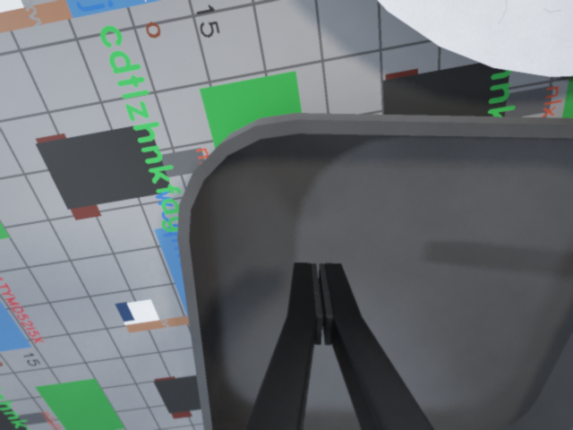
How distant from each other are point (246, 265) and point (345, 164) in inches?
2.81

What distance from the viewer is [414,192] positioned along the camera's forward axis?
0.144 meters

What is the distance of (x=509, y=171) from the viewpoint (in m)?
0.141

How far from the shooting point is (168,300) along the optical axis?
6.71 inches

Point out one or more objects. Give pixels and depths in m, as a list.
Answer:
- tray (407, 253): 0.157 m

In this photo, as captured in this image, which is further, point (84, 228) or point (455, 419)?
point (455, 419)

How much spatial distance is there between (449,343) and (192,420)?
7.05 inches

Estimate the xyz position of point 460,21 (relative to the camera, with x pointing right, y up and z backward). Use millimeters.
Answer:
(60, 67, -105)

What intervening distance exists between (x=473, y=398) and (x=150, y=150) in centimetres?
24.8

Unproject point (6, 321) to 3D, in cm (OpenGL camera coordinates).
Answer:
(-16.0, -6.1, -17.4)

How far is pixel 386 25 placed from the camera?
11.9 cm

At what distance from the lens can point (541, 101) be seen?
0.431ft

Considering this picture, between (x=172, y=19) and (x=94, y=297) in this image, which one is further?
(x=94, y=297)

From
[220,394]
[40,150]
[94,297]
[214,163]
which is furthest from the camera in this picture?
[220,394]

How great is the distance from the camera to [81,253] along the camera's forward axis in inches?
6.19

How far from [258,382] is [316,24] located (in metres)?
0.197

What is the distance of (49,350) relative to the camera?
0.603 ft

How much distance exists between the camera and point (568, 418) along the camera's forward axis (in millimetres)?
183
